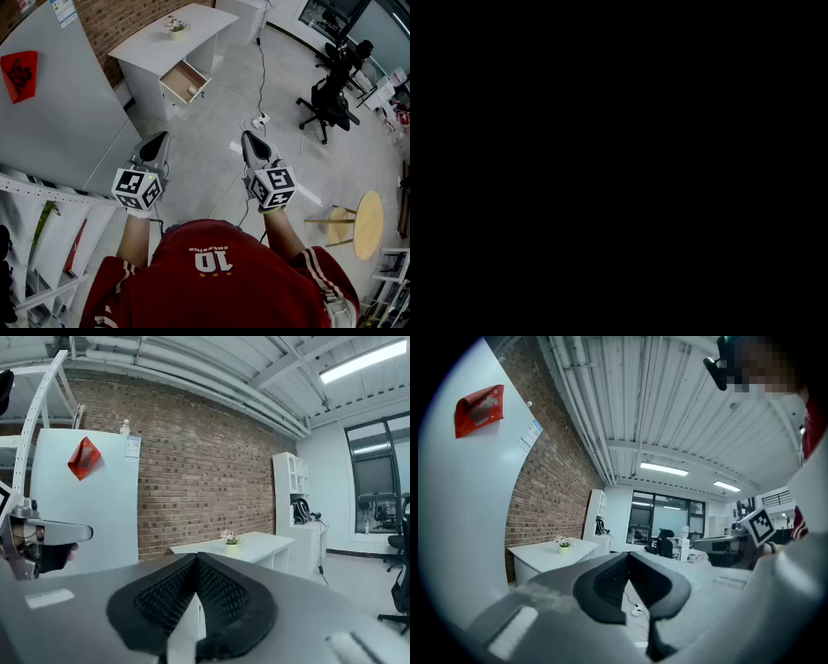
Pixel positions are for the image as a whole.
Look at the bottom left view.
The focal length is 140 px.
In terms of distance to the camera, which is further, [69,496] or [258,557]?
[258,557]

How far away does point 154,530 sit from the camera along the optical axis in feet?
4.049

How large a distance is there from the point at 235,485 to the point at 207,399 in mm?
1206

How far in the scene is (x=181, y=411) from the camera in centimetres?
136.4

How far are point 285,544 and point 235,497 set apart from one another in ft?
2.602

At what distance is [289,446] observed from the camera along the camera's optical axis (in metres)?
2.634

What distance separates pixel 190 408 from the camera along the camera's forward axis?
1.426 meters

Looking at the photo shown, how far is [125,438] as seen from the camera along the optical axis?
1.839 ft

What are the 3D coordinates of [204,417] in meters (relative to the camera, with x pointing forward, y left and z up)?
(1.524, -0.003, 1.001)

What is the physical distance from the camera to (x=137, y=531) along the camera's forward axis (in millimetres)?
1156

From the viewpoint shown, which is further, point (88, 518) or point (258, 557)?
point (258, 557)

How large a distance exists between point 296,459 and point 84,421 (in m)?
2.964

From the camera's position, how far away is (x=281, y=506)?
2053 millimetres

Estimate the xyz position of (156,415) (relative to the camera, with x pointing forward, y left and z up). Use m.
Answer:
(1.220, 0.494, 0.857)

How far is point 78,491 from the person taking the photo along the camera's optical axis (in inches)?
18.15

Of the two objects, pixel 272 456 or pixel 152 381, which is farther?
pixel 272 456

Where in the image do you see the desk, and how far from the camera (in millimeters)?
(251, 547), 1308 millimeters

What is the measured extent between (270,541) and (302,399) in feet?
8.124
